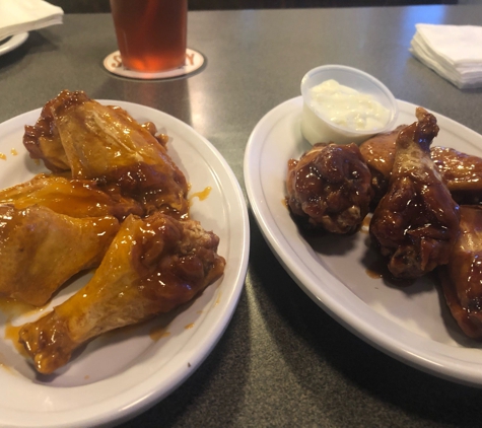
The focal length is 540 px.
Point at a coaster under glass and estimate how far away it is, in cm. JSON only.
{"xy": [132, 74], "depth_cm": 46.7}
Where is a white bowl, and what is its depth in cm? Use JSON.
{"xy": [353, 81], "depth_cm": 41.2}
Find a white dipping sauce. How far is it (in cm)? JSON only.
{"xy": [348, 107], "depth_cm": 37.2}
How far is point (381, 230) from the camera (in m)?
0.290
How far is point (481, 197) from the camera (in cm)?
31.4
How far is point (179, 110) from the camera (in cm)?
43.4
